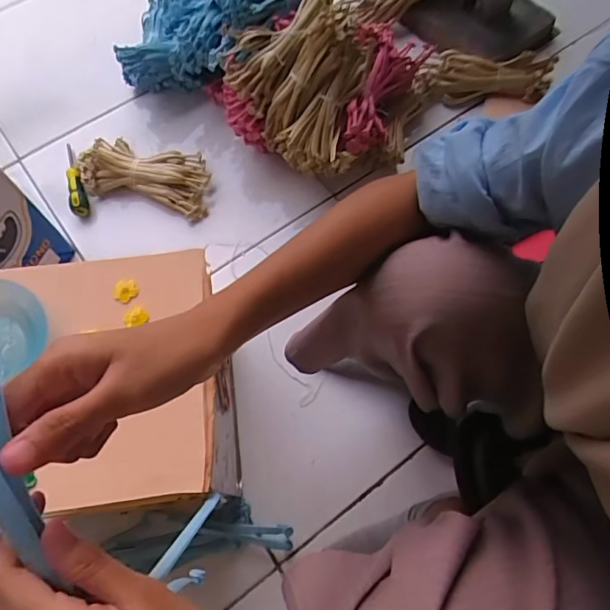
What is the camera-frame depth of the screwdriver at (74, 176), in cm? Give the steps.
Edge pixels: (67, 143), (81, 218)
Real span across the line of sight ≈ 13.0 cm
Apparent span = sqrt((81 - 67)^2 + (218 - 143)^2) = 76 px
Focal length ≈ 490 px
Distance = focal length * real span / apparent span = 490 * 13.0 / 76 = 83.8 cm
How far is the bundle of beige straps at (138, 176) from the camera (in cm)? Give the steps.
Edge pixels: (76, 164), (211, 190)
Real span across the line of sight ≈ 23.3 cm
Apparent span = sqrt((211 - 76)^2 + (190 - 164)^2) = 137 px
Distance = focal length * real span / apparent span = 490 * 23.3 / 137 = 83.3 cm
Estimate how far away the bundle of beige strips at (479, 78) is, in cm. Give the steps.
Edge pixels: (418, 77), (551, 78)
Real span across the line of sight ≈ 23.7 cm
Apparent span = sqrt((551 - 418)^2 + (78 - 77)^2) = 133 px
Distance = focal length * real span / apparent span = 490 * 23.7 / 133 = 87.3 cm
